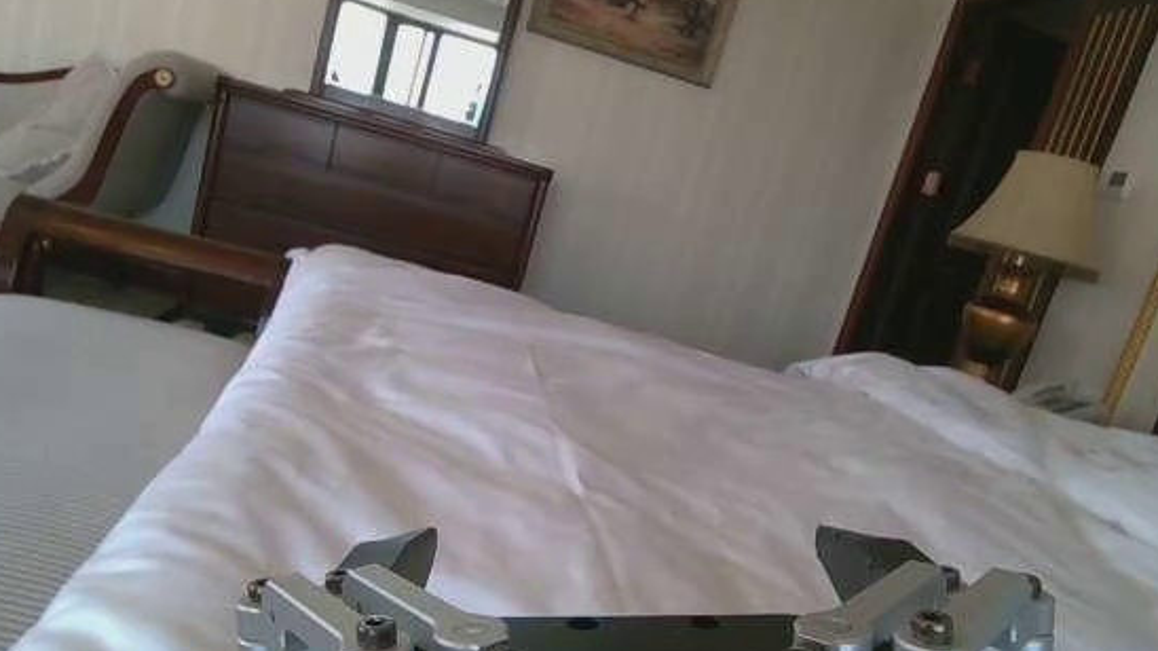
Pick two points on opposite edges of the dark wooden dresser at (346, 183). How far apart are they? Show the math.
Actual span ≈ 113.0 cm
Edges: (208, 156), (537, 222)
Span in the image = sqrt((537 - 208)^2 + (222 - 156)^2) = 336 px
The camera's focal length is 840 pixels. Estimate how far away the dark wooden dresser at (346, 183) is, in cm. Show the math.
Distance from the camera = focal length * actual span / span in the image = 840 * 113.0 / 336 = 282.5 cm
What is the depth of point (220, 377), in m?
1.221
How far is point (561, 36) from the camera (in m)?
3.323
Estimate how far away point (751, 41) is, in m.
3.476
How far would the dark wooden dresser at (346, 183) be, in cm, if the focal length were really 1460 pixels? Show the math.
Distance from the camera = focal length * actual span / span in the image = 1460 * 113.0 / 336 = 491.0 cm
